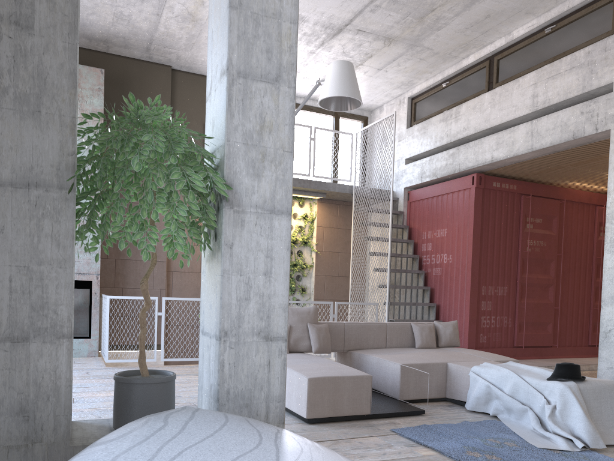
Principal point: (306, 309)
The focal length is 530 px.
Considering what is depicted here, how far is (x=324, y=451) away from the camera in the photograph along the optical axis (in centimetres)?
218

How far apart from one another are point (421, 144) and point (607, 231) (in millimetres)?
4314

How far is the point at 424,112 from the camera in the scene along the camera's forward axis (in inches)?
389

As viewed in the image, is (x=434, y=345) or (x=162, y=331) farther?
(x=162, y=331)

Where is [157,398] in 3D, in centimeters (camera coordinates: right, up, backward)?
(-81, -48, -286)

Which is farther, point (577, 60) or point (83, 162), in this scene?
point (577, 60)

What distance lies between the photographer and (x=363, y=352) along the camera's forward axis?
6.42 m

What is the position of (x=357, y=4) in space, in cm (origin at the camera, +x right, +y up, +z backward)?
(70, 419, -723)

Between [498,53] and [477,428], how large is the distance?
6.35 metres

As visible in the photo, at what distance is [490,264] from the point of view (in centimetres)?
887

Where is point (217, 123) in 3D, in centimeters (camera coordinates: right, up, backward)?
(-52, 107, -303)

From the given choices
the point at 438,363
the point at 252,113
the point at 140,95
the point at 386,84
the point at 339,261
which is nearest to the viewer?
the point at 252,113

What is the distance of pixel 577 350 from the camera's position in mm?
9806

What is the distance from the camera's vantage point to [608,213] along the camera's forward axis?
637cm

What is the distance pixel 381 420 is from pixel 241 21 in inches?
135

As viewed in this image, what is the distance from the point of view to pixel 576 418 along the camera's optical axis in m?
4.27

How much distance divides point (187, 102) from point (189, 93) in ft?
0.57

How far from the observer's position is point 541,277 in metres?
9.32

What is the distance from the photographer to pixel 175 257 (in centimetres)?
324

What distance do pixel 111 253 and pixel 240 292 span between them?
6.98m

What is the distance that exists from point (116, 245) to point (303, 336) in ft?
15.6

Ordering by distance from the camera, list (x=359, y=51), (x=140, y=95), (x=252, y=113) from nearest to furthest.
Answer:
1. (x=252, y=113)
2. (x=359, y=51)
3. (x=140, y=95)

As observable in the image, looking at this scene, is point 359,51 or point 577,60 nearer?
point 577,60
